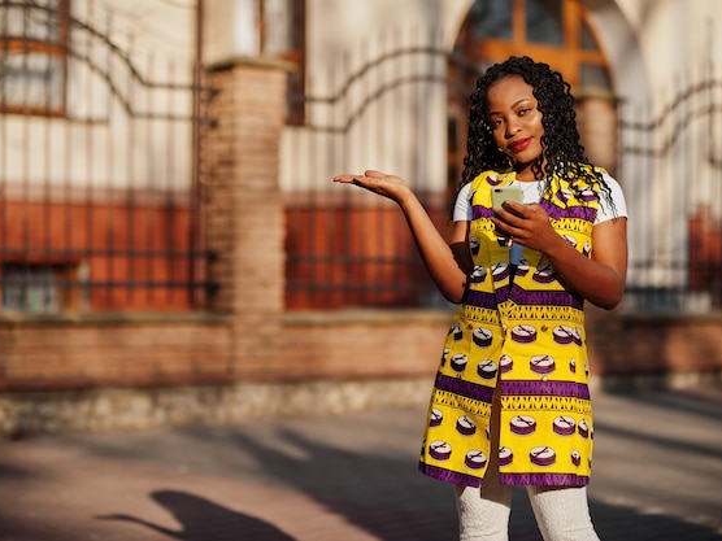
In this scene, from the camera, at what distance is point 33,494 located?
7509 mm

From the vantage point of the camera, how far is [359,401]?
11352mm

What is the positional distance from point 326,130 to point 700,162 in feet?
27.8

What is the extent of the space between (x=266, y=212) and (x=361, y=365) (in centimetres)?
149

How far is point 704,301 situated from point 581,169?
11.8 metres

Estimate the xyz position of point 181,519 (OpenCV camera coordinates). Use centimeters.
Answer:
(-86, 119, 676)

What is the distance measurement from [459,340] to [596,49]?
15071mm

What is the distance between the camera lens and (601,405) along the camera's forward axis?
12.2m

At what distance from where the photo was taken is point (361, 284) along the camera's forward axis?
11.7m

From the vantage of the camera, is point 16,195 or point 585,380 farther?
point 16,195

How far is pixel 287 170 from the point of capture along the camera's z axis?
51.1 ft

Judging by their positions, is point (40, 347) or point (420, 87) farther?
point (420, 87)

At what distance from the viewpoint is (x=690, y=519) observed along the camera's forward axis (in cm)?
684

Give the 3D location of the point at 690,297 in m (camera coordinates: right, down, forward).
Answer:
(3.55, 0.29, 15.32)

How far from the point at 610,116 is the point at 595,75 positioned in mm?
5372

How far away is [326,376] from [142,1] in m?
5.90

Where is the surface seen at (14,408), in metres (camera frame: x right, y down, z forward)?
(-2.36, 0.94, 9.68)

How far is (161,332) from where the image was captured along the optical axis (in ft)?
34.0

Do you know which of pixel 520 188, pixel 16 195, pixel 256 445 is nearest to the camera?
pixel 520 188

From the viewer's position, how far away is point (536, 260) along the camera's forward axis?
3684 millimetres

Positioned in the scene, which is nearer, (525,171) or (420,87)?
(525,171)

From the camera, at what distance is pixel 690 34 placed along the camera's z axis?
1884 centimetres

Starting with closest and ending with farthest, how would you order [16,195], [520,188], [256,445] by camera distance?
[520,188], [256,445], [16,195]
